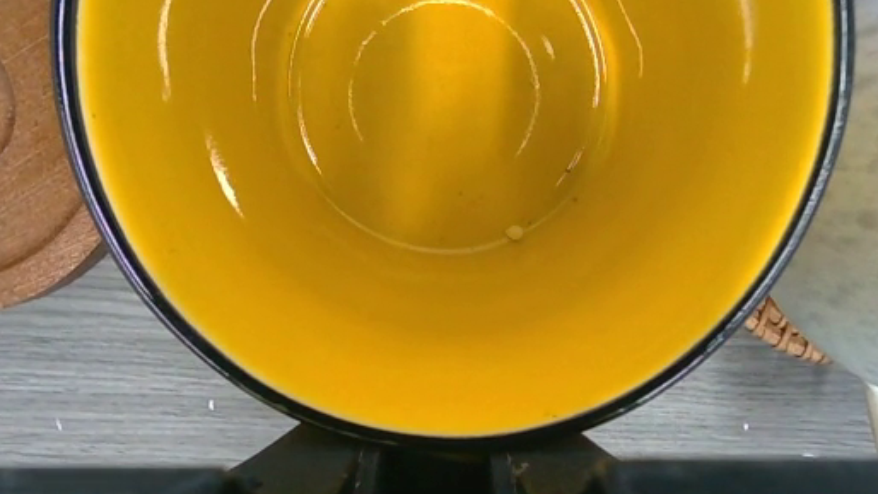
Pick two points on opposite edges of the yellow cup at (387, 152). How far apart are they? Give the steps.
Real size ≈ 9.3 cm
Edge pixels: (72, 152), (834, 152)
Size in pixels = 834 - 72 = 762 px
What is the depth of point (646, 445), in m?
0.193
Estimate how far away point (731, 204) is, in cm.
9.2
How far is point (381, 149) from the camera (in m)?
0.139
